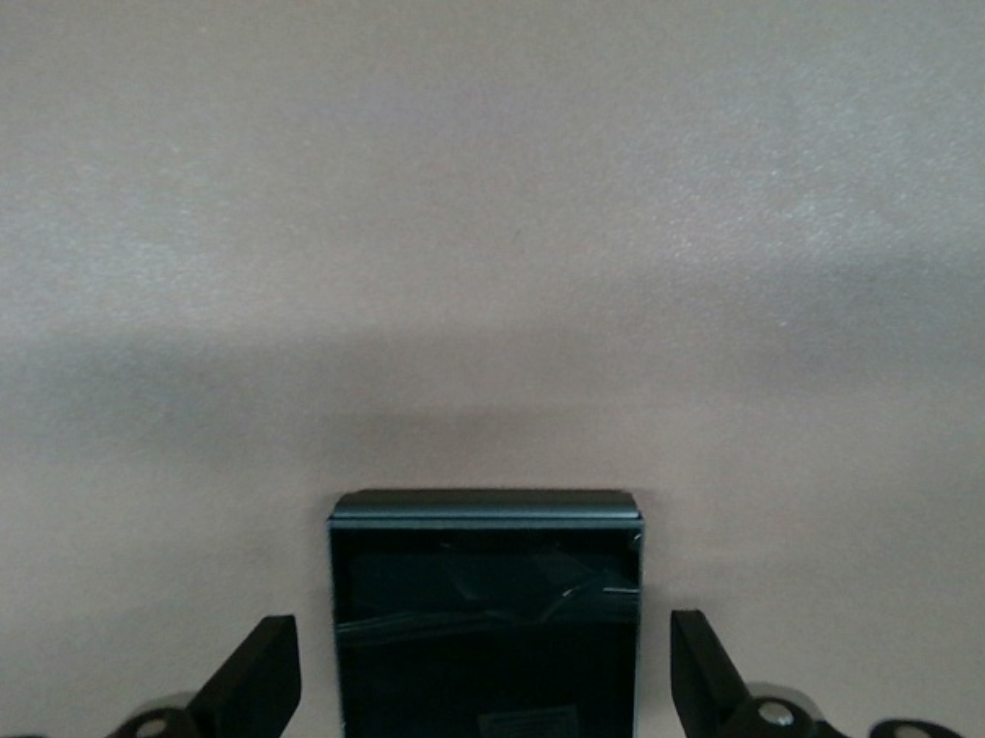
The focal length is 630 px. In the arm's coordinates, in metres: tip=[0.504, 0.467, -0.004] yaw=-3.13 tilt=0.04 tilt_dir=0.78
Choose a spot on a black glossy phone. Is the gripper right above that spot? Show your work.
Black glossy phone: pixel (485, 629)
Where the gripper would land: (485, 624)
Offset right in the picture ~ 0.001 m
Offset up in the picture ~ 0.007 m
Picture right, in the arm's axes = (cos(yaw), sin(yaw)) = (cos(-3.13), sin(-3.13)) = (-1.000, -0.012)
Picture up, in the arm's axes = (-sin(yaw), cos(yaw)) = (0.012, -1.000)
Move = offset right * picture right + offset up * picture up = 0.001 * (-1.000, -0.012) + 0.007 * (0.012, -1.000) = (-0.001, -0.007) m
Goal = tip + move = (0.504, 0.467) + (-0.001, -0.007) = (0.503, 0.460) m
Distance to move = sqrt((-0.001)**2 + (-0.007)**2) = 0.007 m
Lined up (within 0.02 m)? 0.007 < 0.02, so yes
